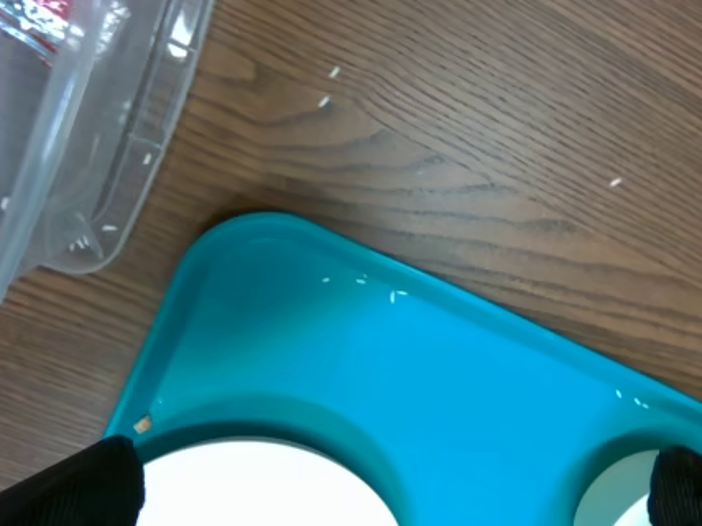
### What forward advance puts the fingertips level with the teal tray @ (x=321, y=349)? Round it.
~17 cm

### In your own frame, how far and which ways do you need to move to touch the pale disc @ (x=258, y=507)? Round it.
Left 8 cm, down 17 cm, forward 14 cm

### Check whether the teal tray @ (x=321, y=349) lies right of the TCP.
No

